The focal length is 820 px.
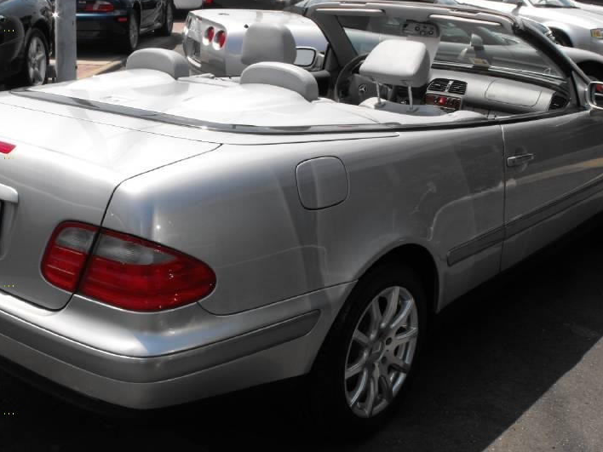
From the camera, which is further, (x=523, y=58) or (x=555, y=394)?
(x=523, y=58)

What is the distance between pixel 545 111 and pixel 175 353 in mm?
2506

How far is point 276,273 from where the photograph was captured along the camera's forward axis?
2399 mm

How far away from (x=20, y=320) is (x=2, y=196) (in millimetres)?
367

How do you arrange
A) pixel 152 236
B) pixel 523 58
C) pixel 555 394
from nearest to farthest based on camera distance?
pixel 152 236 < pixel 555 394 < pixel 523 58

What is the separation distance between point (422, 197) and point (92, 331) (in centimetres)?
128

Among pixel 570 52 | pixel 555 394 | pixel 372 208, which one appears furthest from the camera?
pixel 570 52

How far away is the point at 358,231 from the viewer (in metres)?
2.64

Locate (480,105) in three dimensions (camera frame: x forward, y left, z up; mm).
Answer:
(4511, -979, 657)

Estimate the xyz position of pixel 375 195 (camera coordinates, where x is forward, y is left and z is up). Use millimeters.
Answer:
(2719, -242, 102)

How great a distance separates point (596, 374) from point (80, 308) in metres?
2.40

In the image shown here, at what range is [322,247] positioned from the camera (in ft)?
8.26

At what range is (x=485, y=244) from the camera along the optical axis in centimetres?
342

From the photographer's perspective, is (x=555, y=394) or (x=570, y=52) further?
(x=570, y=52)

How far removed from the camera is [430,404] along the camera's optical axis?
3.34 metres

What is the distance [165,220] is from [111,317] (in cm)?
31

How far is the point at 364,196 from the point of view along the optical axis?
2674mm

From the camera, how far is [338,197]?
2.58m

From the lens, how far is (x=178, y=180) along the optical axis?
223 cm

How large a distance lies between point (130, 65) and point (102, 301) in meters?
1.77

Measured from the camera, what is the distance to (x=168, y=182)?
2213 mm

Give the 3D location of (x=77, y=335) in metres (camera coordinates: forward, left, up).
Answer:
(2.26, 0.62, -0.30)

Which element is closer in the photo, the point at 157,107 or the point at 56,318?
the point at 56,318
